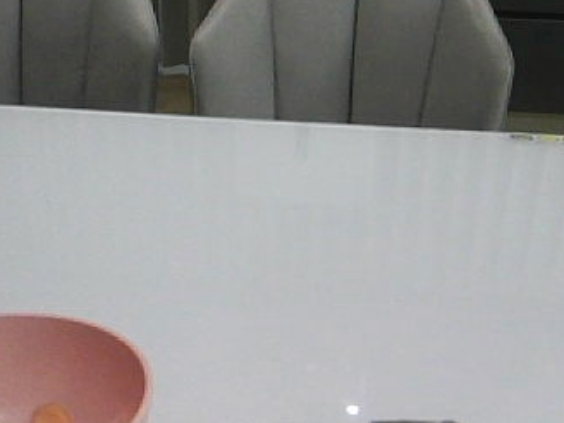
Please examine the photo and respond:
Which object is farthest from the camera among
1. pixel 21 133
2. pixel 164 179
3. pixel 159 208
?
pixel 21 133

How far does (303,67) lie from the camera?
132.1cm

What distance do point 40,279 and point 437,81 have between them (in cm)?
83.9

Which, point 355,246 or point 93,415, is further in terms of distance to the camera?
point 355,246

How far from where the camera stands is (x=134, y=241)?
24.63 inches

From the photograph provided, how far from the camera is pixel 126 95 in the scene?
1308 millimetres

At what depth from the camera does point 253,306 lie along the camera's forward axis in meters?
0.539

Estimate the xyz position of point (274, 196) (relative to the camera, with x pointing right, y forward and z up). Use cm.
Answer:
(-0.6, 71.9, 1.2)

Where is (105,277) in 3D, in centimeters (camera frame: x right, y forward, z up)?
(-11.7, 57.2, -4.4)

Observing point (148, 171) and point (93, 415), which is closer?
point (93, 415)

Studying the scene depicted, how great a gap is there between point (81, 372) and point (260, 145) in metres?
0.481

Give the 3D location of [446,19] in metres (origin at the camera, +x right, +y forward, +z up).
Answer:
(0.244, 1.263, 0.284)

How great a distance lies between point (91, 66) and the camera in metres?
1.349

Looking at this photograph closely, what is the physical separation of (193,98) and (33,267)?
0.720 m

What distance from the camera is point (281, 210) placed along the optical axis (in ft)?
2.267

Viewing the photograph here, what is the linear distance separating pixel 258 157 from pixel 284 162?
0.086ft

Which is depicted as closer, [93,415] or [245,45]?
[93,415]

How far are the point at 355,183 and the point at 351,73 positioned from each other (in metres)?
0.613

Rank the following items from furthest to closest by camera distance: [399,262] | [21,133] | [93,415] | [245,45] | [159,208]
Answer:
1. [245,45]
2. [21,133]
3. [159,208]
4. [399,262]
5. [93,415]

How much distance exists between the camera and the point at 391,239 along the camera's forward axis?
64.3cm

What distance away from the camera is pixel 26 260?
594 millimetres

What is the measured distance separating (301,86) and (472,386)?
916 millimetres

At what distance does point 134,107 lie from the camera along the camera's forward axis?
1303 mm
